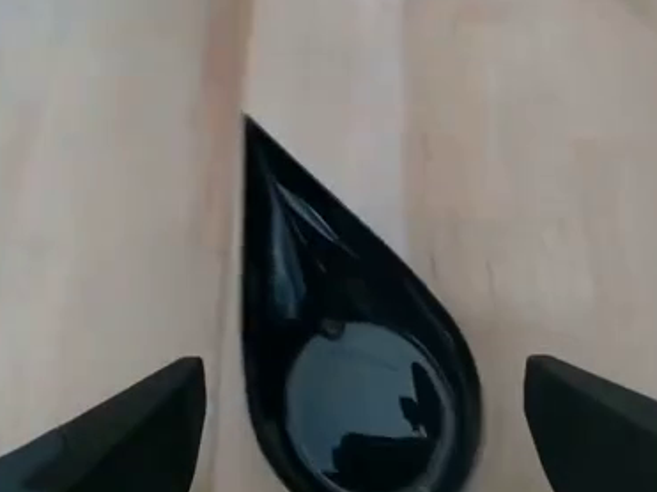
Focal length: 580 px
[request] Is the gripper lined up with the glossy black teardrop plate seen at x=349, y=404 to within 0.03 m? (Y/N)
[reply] Y
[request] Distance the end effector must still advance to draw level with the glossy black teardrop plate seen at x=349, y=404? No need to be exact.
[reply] around 3 cm
